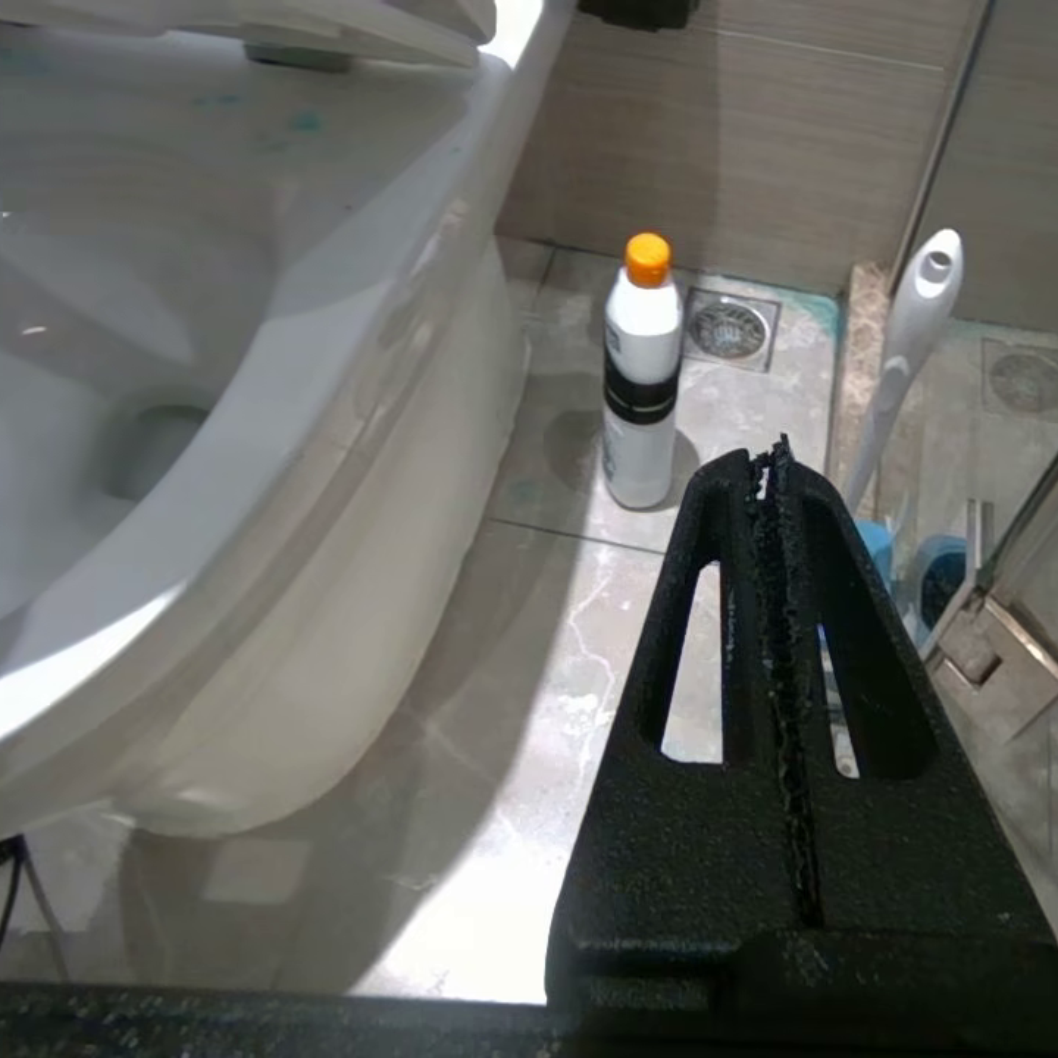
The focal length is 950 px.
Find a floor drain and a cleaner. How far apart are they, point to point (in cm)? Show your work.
Floor drain: at (729, 321), depth ≈ 96.8 cm
Cleaner: at (644, 299), depth ≈ 67.1 cm
Difference across the image ≈ 9.6 cm
Depth difference = 96.8 - 67.1 = 29.7 cm
Distance = √(difference across the image² + depth difference²) = √(9.6² + 29.7²) = 31.2 cm
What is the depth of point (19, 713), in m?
0.332
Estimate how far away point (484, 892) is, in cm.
67.8
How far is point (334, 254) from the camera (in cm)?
45.6
